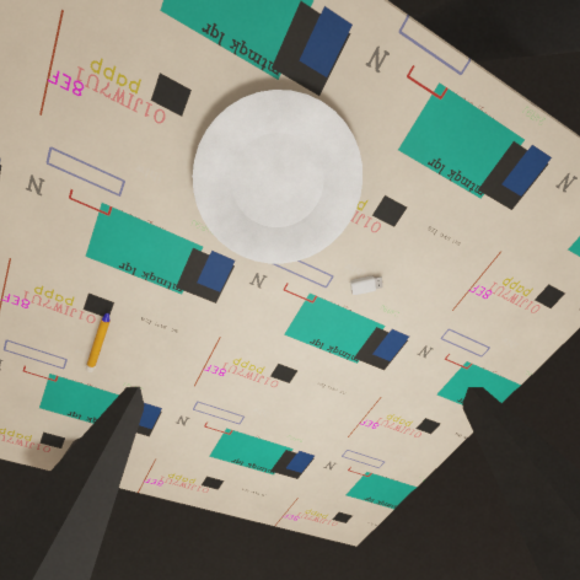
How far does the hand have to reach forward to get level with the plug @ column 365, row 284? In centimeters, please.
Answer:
Approximately 29.6 centimeters.
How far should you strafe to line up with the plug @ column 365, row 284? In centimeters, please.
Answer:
Right by 9.5 centimeters.
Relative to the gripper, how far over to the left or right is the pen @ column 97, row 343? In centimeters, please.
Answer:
Left by 21.7 centimeters.
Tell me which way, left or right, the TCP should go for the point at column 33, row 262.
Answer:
Left.
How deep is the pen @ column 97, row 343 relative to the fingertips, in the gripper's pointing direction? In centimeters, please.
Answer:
Approximately 27.9 centimeters.
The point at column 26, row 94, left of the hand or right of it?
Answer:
Left.
